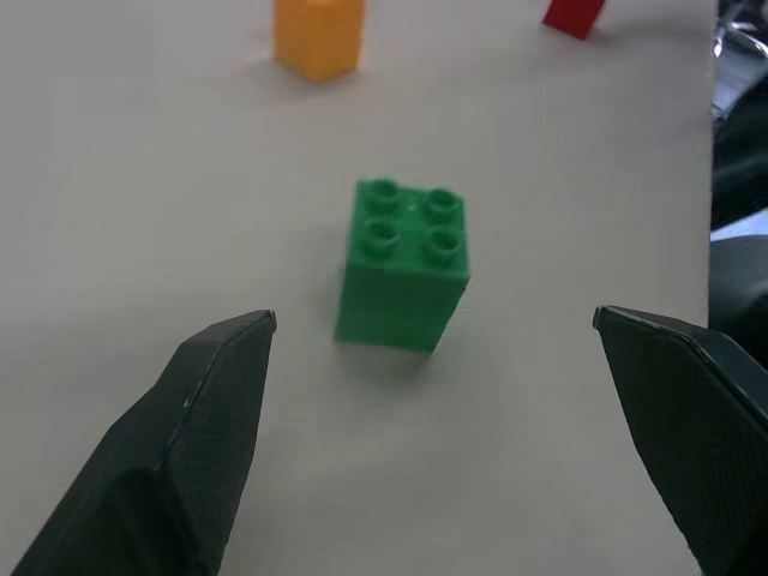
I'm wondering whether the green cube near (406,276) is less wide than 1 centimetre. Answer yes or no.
No
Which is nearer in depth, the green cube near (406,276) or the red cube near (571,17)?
green cube
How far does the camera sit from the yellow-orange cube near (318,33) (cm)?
20.0
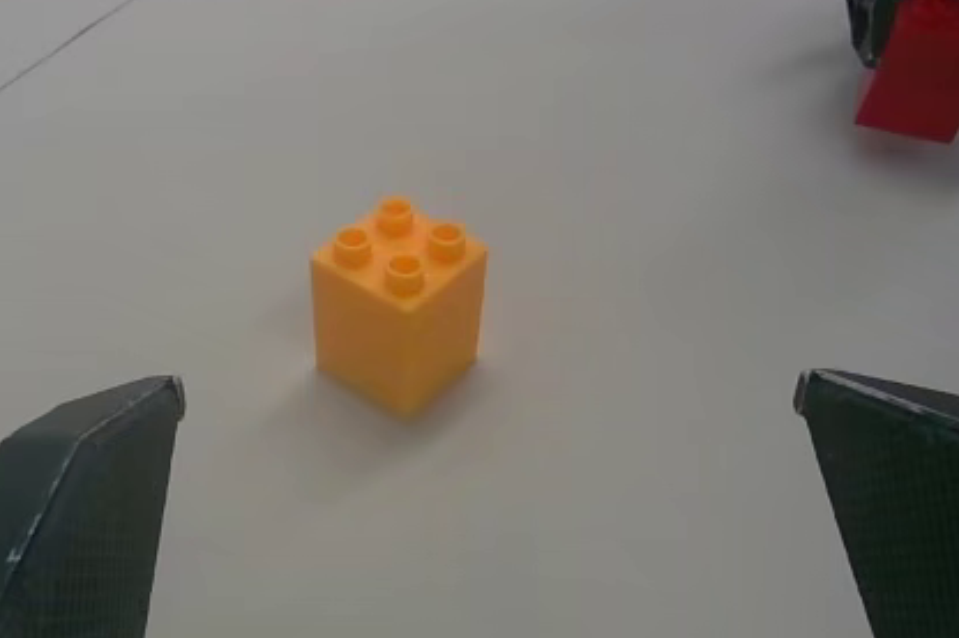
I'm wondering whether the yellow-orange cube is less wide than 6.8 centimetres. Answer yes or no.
Yes
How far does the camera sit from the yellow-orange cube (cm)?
20.0
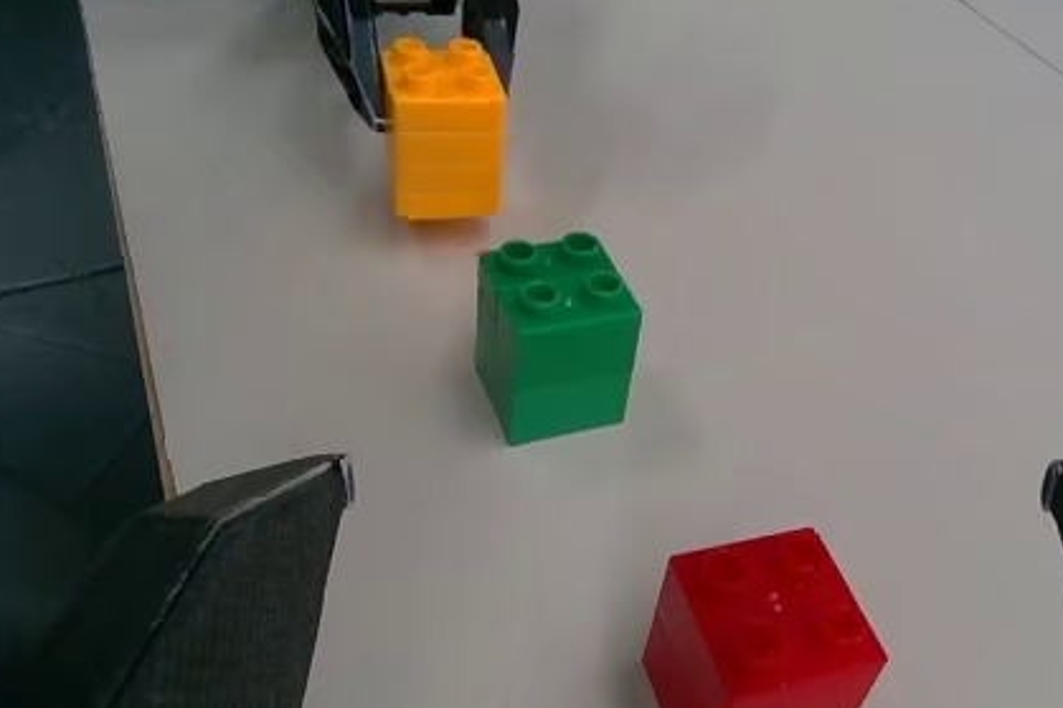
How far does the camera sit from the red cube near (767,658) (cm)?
17.2
